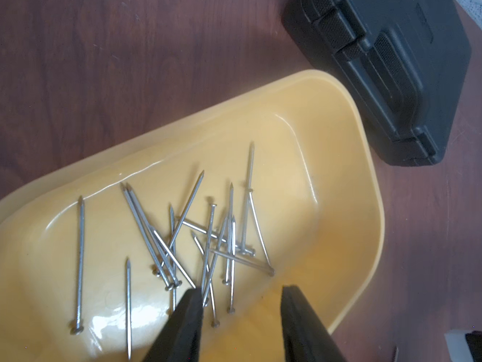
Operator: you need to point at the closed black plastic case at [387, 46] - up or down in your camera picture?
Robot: up
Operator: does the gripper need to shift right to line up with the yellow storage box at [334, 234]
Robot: yes
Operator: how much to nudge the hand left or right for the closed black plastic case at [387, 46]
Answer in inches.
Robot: 5.3 inches to the right
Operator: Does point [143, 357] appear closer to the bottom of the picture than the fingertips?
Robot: yes
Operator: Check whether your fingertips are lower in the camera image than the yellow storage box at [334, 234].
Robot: yes
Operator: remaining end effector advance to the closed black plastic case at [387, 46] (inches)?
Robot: around 7.2 inches
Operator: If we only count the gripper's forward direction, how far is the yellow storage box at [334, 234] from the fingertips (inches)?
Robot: around 4.3 inches
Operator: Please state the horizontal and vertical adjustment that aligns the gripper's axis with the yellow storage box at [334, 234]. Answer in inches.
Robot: 3.3 inches to the right and 2.9 inches down
